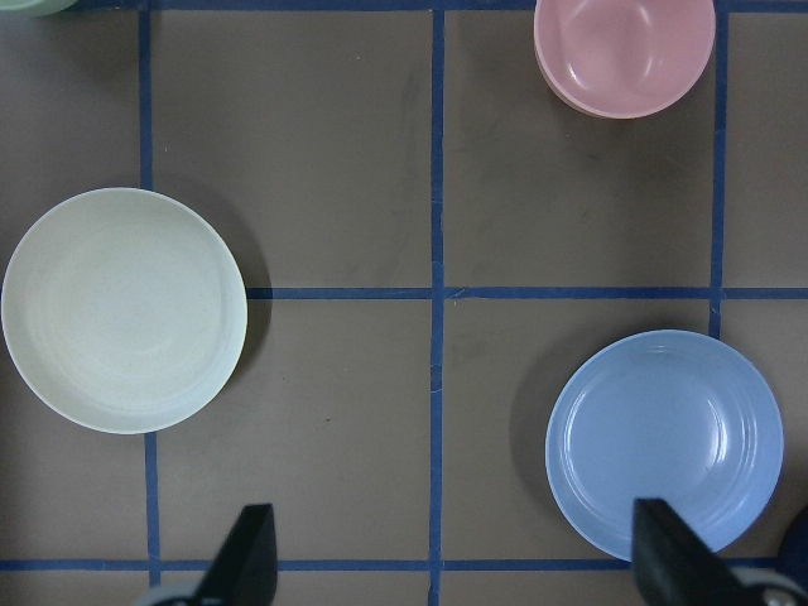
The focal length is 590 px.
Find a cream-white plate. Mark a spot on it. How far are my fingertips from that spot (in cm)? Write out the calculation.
Where the fingertips would meet: at (449, 514), depth ≈ 16.0 cm
Cream-white plate: at (124, 309), depth ≈ 49.4 cm
Ahead = object depth − fingertip depth = 49.4 − 16.0 = 33.4 cm
Right of the fingertips ≈ -24.9 cm
Down from the fingertips ≈ -5.2 cm
Total distance = √(ahead² + right² + down²) = √(33.4² + (-24.9)² + (-5.2)²) = 42.0 cm
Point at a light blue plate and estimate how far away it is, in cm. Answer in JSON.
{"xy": [665, 445], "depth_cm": 51.0}
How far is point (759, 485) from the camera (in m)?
0.50
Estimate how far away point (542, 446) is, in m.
0.51
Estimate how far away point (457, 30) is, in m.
0.49
